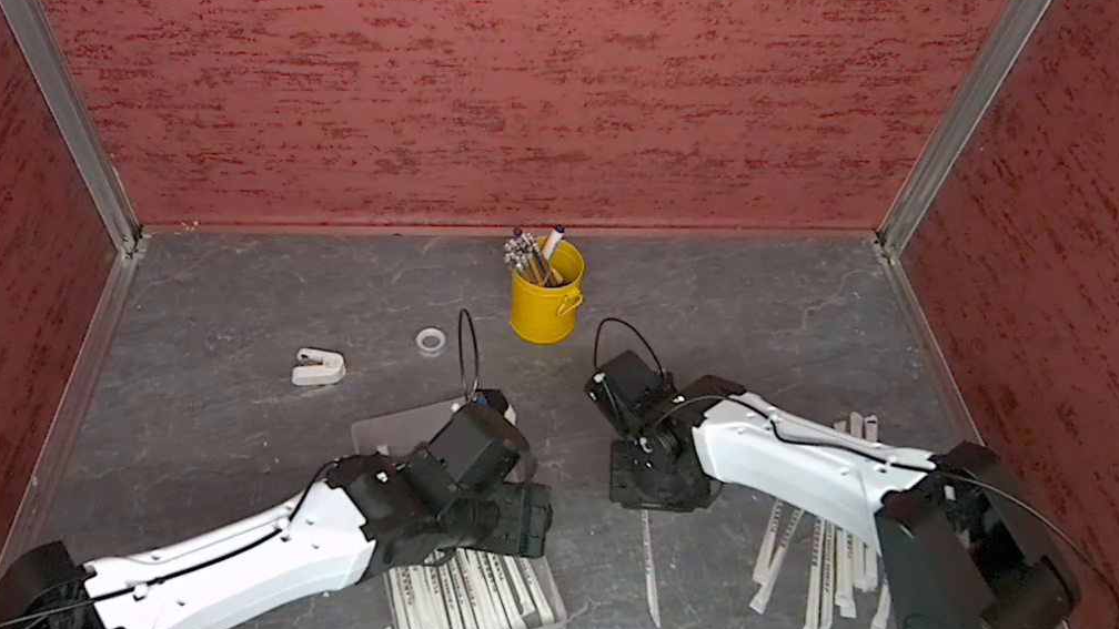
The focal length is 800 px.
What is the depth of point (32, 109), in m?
1.023
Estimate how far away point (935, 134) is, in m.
1.122
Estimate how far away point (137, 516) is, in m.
0.931
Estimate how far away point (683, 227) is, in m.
1.270
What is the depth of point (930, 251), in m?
1.194
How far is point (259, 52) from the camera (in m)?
1.029
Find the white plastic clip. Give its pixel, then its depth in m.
(313, 367), 1.054 m
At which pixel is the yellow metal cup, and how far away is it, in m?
(541, 312), 1.060 m
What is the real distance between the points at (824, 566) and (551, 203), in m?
0.626
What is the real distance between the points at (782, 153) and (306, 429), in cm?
77.1
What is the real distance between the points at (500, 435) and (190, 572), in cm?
24.7
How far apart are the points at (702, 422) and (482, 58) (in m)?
0.586
